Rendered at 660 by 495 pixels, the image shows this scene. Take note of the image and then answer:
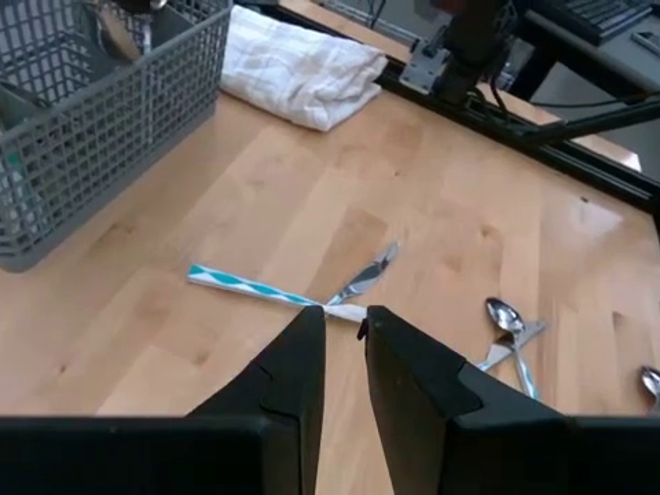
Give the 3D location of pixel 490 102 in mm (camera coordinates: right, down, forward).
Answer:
(258, -234, 734)

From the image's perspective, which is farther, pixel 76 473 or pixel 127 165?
pixel 127 165

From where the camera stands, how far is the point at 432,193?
0.574 metres

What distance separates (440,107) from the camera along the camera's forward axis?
70.2 cm

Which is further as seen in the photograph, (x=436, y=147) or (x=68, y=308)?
(x=436, y=147)

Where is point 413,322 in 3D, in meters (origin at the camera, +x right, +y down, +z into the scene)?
(0.080, 0.073, 0.436)

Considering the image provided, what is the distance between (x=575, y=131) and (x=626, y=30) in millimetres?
586

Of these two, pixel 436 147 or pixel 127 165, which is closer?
pixel 127 165

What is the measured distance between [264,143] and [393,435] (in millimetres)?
491

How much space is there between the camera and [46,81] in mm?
380

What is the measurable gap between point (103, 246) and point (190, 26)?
0.772 feet

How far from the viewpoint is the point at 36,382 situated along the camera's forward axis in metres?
0.301

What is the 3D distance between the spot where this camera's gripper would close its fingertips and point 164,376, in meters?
0.269

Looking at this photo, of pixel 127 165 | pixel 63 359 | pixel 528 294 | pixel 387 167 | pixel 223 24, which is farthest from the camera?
pixel 387 167

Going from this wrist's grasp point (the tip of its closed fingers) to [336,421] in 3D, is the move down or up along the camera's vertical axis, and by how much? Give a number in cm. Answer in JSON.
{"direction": "down", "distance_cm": 11.7}

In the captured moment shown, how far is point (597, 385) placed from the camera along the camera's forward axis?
45.4 centimetres

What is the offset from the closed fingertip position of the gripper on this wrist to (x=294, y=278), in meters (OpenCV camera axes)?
(-0.038, 0.009, 0.316)

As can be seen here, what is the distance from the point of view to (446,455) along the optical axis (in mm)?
61

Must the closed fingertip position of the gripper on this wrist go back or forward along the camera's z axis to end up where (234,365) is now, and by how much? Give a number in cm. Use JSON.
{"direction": "forward", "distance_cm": 24.4}

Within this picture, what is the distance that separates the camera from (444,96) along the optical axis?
2.287 feet

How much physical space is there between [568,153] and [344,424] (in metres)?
0.600

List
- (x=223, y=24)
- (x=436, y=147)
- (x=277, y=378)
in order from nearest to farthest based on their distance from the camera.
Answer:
(x=277, y=378), (x=223, y=24), (x=436, y=147)

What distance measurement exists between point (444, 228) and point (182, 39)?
346 mm

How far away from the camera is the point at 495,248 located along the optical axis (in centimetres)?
54.3

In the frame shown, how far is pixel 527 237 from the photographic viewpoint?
22.67 inches

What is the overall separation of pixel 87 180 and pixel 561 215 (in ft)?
1.934

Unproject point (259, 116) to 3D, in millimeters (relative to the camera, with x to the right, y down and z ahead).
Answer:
(-92, -169, 570)
